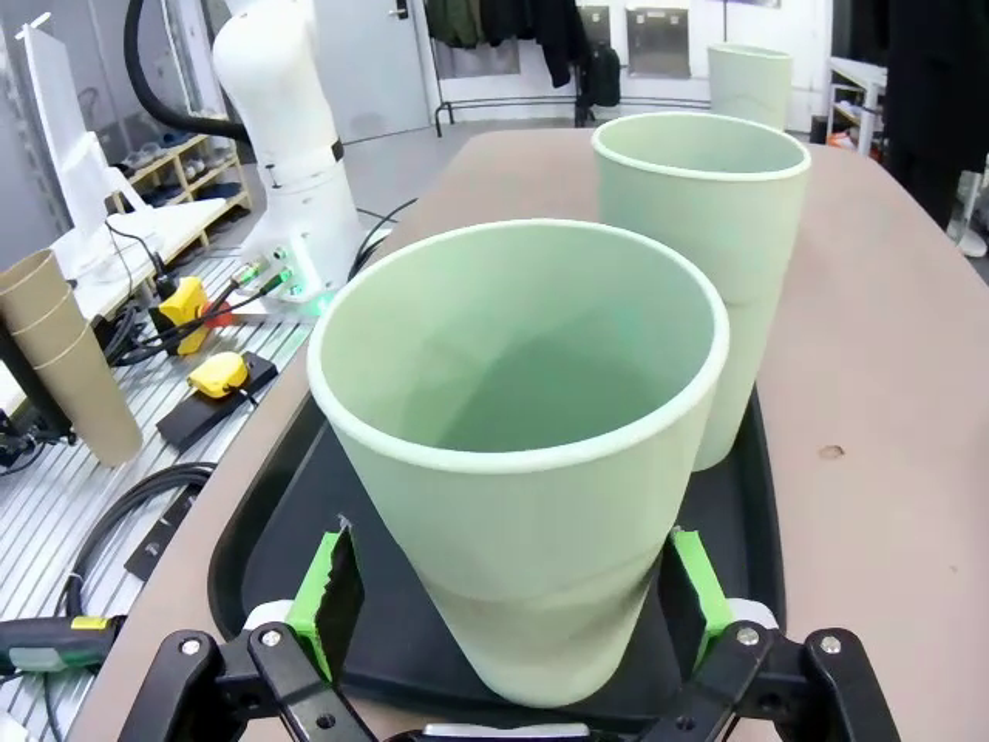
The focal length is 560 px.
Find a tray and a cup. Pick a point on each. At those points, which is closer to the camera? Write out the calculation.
Tray: at (407, 663), depth ≈ 21.3 cm
Cup: at (513, 377), depth ≈ 17.2 cm
Depths: 17.2 < 21.3
Answer: cup
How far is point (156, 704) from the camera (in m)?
0.071
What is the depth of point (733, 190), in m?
0.163
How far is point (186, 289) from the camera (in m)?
0.659
